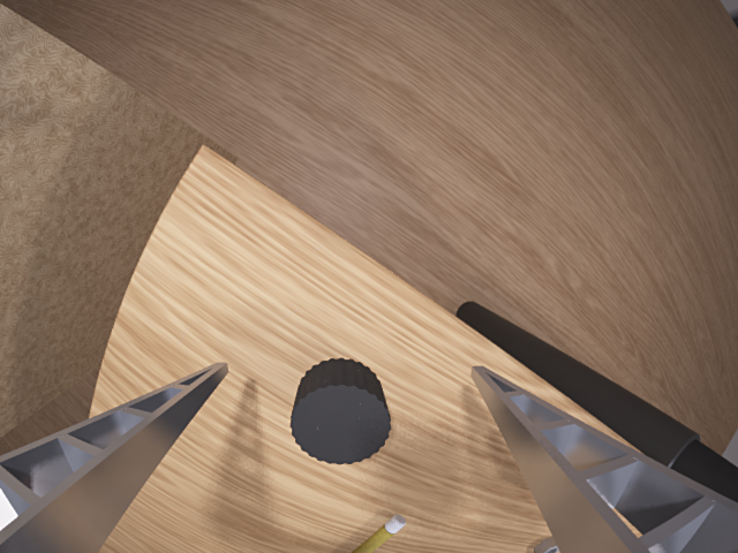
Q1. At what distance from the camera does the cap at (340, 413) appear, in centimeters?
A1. 13.5 centimeters

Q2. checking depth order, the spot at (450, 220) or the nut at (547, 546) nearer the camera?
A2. the nut at (547, 546)

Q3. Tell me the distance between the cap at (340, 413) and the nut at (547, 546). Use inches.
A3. 11.4 inches

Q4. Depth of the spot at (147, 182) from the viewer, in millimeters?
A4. 491 millimeters

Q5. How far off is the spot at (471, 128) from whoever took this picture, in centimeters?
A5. 87.9 centimeters

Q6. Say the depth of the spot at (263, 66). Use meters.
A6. 0.795 meters

